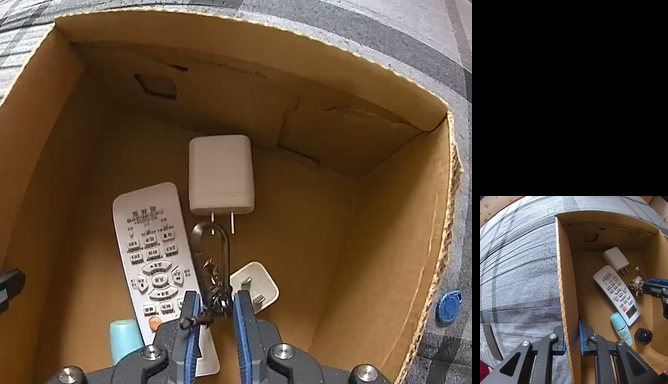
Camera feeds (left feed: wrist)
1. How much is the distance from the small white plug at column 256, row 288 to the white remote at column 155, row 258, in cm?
~6.7 centimetres
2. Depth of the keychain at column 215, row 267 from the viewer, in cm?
~16.8 centimetres
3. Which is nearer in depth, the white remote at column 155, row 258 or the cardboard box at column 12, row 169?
The cardboard box
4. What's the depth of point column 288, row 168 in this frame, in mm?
~200 millimetres
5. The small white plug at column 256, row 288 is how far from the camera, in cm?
~15.6 centimetres
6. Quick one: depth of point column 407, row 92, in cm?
~9.8 centimetres
